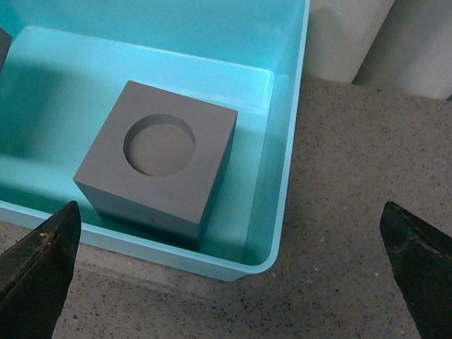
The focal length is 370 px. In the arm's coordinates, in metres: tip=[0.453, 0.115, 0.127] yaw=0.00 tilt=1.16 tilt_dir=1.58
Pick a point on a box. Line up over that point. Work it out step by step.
Box: at (96, 24)
Spot straight below the gripper: (210, 327)
Offset right in the picture ≈ -0.121 m
Offset up in the picture ≈ 0.290 m
Picture right, in the arm's axes = (cos(yaw), sin(yaw)) = (cos(0.00), sin(0.00)) = (1.000, 0.000)
Picture up, in the arm's axes = (-sin(yaw), cos(yaw)) = (0.000, 1.000)
Move = offset right × picture right + offset up × picture up = -0.121 × (1.000, 0.000) + 0.290 × (0.000, 1.000) = (-0.121, 0.290) m
Target = tip + move = (0.453, 0.115) + (-0.121, 0.290) = (0.332, 0.405) m
Length of the move = √((-0.121)² + 0.290²) = 0.314 m
Lined up before moving (within 0.02 m)? 0.314 ≥ 0.02, so no
